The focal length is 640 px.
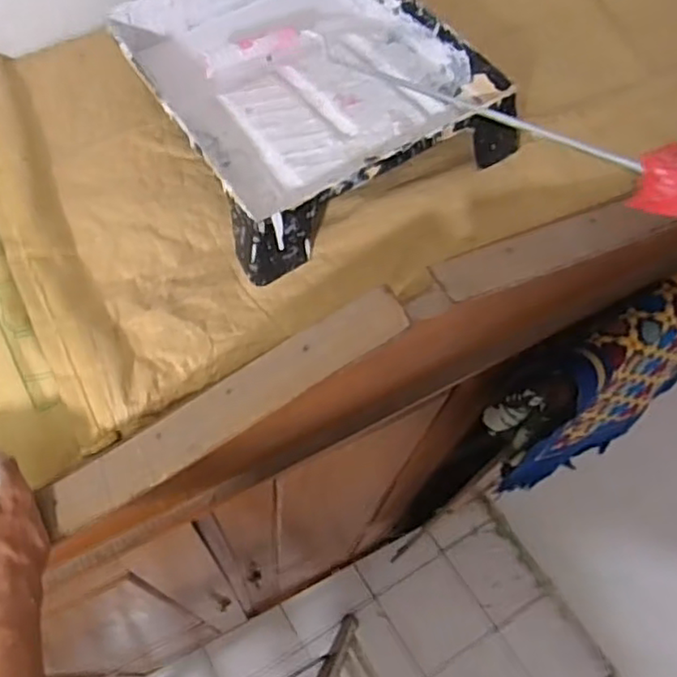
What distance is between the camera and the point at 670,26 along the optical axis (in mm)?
820

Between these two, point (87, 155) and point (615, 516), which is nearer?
point (87, 155)

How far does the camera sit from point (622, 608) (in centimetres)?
216.8

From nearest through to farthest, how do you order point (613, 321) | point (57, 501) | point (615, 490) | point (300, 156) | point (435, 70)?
point (57, 501)
point (300, 156)
point (435, 70)
point (613, 321)
point (615, 490)

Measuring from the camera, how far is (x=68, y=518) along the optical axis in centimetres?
45.1

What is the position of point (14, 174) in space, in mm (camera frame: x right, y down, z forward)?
(-331, -167, 618)

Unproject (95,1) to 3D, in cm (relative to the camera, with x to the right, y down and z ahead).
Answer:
(-29.3, -40.0, 73.8)

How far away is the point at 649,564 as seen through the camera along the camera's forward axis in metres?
1.930

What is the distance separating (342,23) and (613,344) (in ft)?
1.586

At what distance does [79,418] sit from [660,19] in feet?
2.612

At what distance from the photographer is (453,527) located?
258.2 cm

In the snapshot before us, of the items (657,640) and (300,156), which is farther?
(657,640)

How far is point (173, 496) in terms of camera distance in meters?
0.614

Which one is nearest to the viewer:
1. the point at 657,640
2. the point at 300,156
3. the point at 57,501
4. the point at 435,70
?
the point at 57,501

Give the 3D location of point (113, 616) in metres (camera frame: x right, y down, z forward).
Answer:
(-0.809, 0.985, 2.180)

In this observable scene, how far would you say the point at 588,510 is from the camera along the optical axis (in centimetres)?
203.8

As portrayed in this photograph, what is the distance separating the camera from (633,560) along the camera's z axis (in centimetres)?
199.0

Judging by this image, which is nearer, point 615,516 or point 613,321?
point 613,321

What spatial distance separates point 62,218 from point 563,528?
2008 millimetres

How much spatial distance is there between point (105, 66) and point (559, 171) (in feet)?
1.701

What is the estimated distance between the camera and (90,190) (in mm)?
649

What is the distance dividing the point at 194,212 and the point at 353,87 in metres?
0.224

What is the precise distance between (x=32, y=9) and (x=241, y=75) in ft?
0.847
